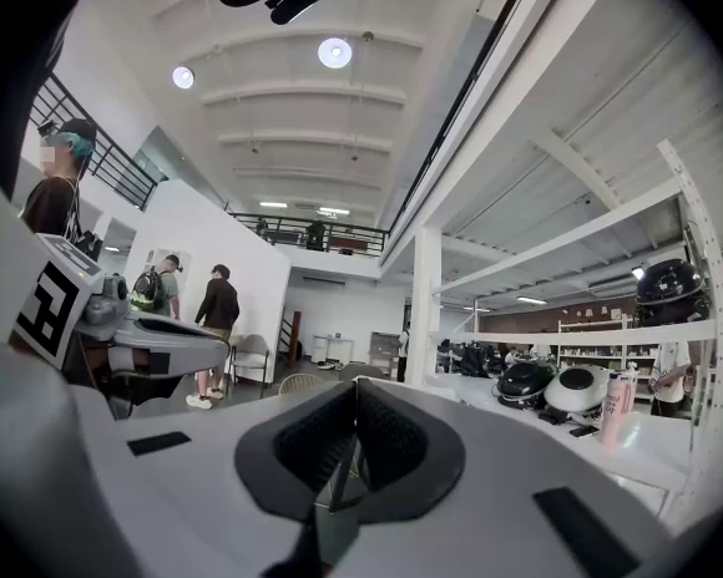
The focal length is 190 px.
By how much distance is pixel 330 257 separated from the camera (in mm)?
4295

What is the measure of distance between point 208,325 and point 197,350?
238.6 cm

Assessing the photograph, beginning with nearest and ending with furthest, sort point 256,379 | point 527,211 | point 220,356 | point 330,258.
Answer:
point 220,356 < point 527,211 < point 256,379 < point 330,258

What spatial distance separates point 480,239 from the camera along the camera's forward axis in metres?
2.604

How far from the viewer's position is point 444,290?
5.470 feet

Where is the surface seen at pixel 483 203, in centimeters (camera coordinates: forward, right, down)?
(185.0, 140.6, -98.4)

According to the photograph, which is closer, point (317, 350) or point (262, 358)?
point (262, 358)

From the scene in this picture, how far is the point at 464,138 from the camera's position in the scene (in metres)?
1.192

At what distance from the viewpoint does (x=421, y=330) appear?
1839 millimetres

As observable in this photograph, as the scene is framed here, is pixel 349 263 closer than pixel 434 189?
No

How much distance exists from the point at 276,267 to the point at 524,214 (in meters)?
3.533

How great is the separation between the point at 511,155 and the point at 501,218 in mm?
1315

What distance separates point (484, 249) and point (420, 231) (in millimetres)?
1435

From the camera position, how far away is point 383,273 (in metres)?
4.220

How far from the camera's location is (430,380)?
1.607 meters

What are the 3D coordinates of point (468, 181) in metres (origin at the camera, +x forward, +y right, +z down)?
(1.286, 0.866, -0.872)

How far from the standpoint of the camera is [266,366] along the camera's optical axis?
7.605ft

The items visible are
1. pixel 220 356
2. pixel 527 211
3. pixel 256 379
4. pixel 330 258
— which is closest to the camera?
pixel 220 356

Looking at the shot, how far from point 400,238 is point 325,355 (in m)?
3.399

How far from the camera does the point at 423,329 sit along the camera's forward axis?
1841mm

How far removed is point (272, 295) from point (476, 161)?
2.923 m

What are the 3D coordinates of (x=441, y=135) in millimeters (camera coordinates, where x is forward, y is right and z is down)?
(2034, 1107, -2103)

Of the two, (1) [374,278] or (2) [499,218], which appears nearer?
(2) [499,218]
